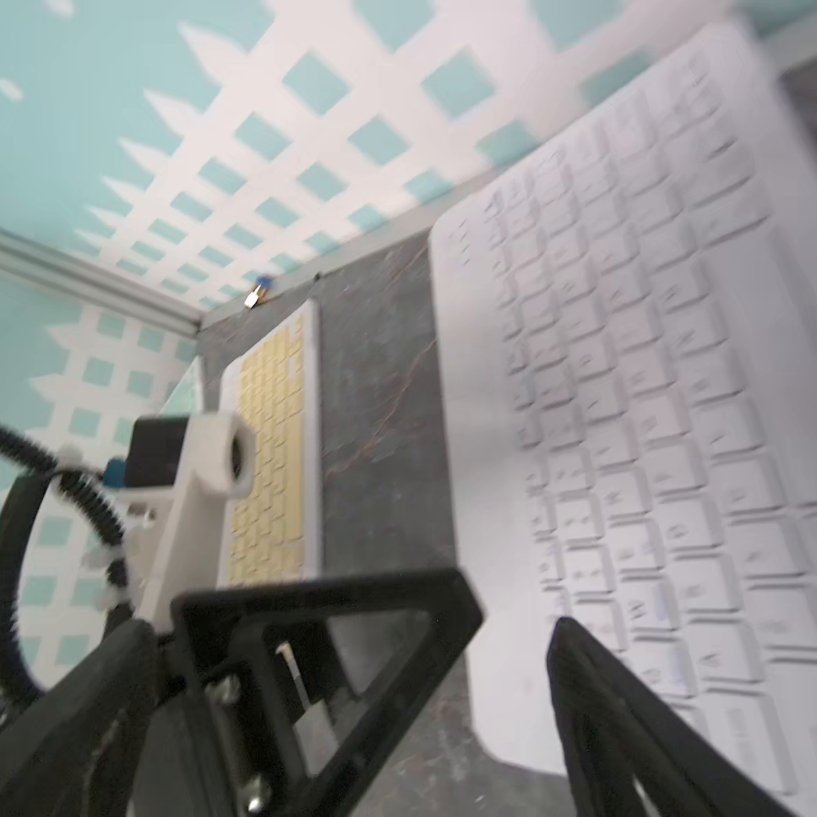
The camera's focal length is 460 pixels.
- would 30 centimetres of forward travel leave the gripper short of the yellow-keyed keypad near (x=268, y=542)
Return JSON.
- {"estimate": false}
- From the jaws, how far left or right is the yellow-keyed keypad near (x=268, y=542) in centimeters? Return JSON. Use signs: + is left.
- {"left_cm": 6.2}
